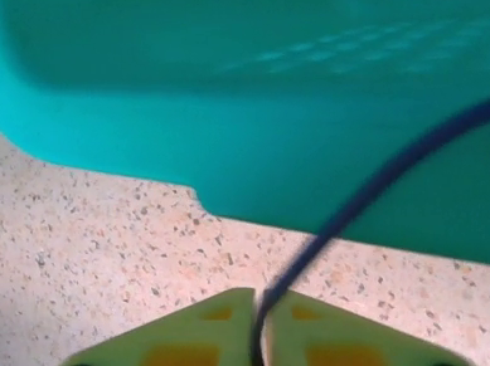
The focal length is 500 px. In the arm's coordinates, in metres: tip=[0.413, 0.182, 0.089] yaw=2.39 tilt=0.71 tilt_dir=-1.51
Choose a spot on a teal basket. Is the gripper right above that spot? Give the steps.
Teal basket: pixel (231, 10)
Going straight down, the gripper lands at: (386, 238)
Gap right in the image ≈ -0.024 m
Gap up in the image ≈ 0.065 m
Image right, in the arm's axes = (cos(yaw), sin(yaw)) = (cos(2.39), sin(2.39)) = (-0.731, 0.683)
Image up, in the arm's axes = (-sin(yaw), cos(yaw)) = (-0.683, -0.731)
Move = gap right × image right + gap up × image up = -0.024 × (-0.731, 0.683) + 0.065 × (-0.683, -0.731) = (-0.027, -0.064) m
Goal = tip + move = (0.413, 0.182) + (-0.027, -0.064) = (0.386, 0.118) m
Length of the move = √((-0.027)² + (-0.064)²) = 0.069 m
Lined up (within 0.02 m)? 0.069 ≥ 0.02, so no
